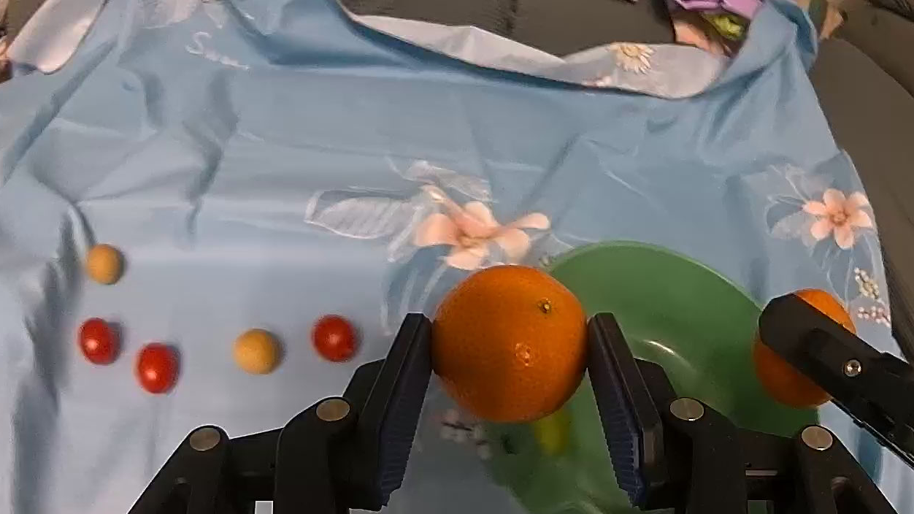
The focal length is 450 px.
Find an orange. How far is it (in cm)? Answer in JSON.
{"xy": [510, 328], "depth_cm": 10.3}
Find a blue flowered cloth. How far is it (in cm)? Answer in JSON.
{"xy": [279, 158], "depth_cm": 34.7}
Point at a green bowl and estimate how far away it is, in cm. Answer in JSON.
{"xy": [685, 319], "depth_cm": 31.0}
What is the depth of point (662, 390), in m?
0.083
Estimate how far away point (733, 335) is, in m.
0.292
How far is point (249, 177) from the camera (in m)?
0.313
